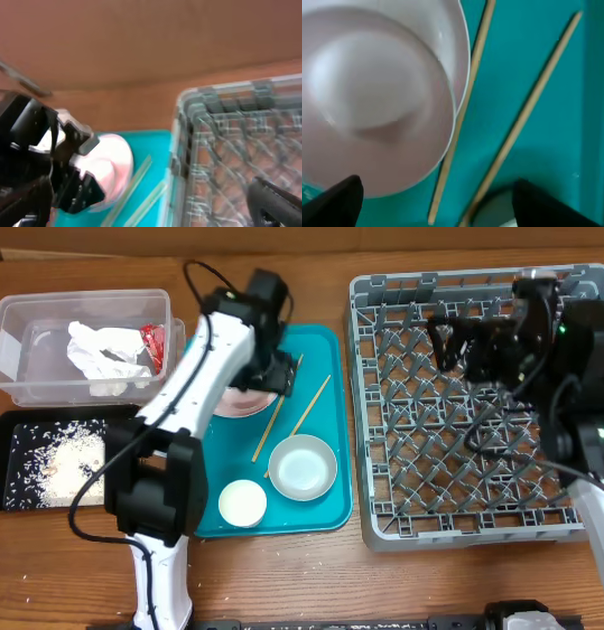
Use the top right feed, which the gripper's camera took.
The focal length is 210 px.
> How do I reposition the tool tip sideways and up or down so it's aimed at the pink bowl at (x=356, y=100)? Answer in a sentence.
Adjust 7 cm to the left and 1 cm up.
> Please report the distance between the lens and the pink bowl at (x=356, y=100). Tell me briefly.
17 cm from the camera.
